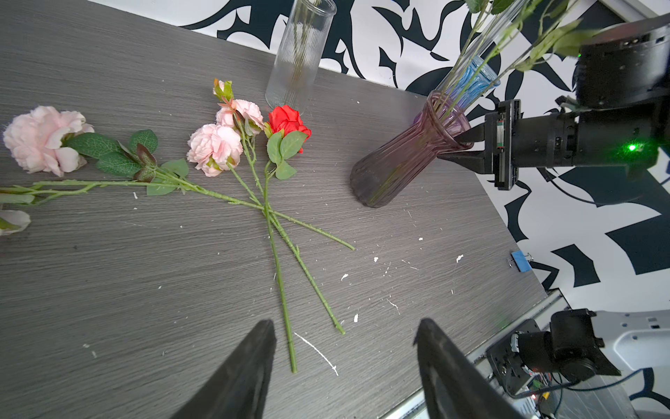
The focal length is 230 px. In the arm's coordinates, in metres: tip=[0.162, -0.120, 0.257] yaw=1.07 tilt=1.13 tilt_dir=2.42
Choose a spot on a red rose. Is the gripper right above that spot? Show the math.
Red rose: at (284, 119)
Spot straight below the gripper: (250, 364)
Gap right in the image ≈ -0.023 m (measured parallel to the ground, though from here the point appears right of the landing spot)
Gap up in the image ≈ 0.335 m
Image right, in the arm's axes = (cos(yaw), sin(yaw)) = (cos(1.07), sin(1.07)) = (0.480, 0.877)
Image up, in the arm's axes = (-sin(yaw), cos(yaw)) = (-0.877, 0.480)
Move = gap right × image right + gap up × image up = -0.023 × (0.480, 0.877) + 0.335 × (-0.877, 0.480) = (-0.305, 0.141) m
Target = tip + move = (0.162, -0.120) + (-0.305, 0.141) = (-0.143, 0.021) m
Distance to move = √((-0.305)² + 0.141²) = 0.336 m
Lined up (within 0.02 m)? 0.336 ≥ 0.02, so no
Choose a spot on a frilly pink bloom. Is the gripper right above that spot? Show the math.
Frilly pink bloom: at (215, 143)
Spot straight below the gripper: (250, 364)
Gap right in the image ≈ -0.110 m
Gap up in the image ≈ 0.247 m
Image right, in the arm's axes = (cos(yaw), sin(yaw)) = (cos(1.07), sin(1.07)) = (0.480, 0.877)
Image up, in the arm's axes = (-sin(yaw), cos(yaw)) = (-0.877, 0.480)
Move = gap right × image right + gap up × image up = -0.110 × (0.480, 0.877) + 0.247 × (-0.877, 0.480) = (-0.269, 0.022) m
Target = tip + move = (0.162, -0.120) + (-0.269, 0.022) = (-0.107, -0.098) m
Distance to move = √((-0.269)² + 0.022²) = 0.270 m
Lined up (within 0.02 m)? 0.270 ≥ 0.02, so no
